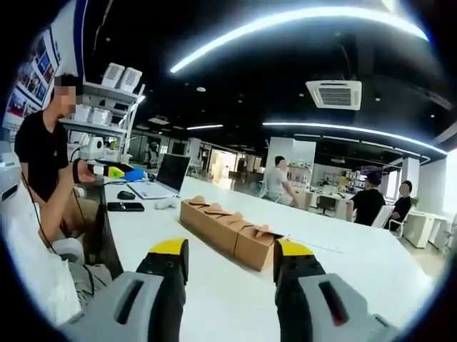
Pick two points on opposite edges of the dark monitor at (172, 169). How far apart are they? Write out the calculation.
Real size ~ 21.4 cm
Edge pixels: (167, 185), (177, 155)
Apparent size = sqrt((177 - 167)**2 + (185 - 155)**2) = 32 px
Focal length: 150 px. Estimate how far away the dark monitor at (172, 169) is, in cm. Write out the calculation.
Depth = focal length * real size / apparent size = 150 * 21.4 / 32 = 100.3 cm
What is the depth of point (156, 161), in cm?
523.7
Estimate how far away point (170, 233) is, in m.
0.439
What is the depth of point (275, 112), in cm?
359.0
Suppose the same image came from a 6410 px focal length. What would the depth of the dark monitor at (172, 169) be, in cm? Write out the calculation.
Depth = focal length * real size / apparent size = 6410 * 21.4 / 32 = 4286.7 cm
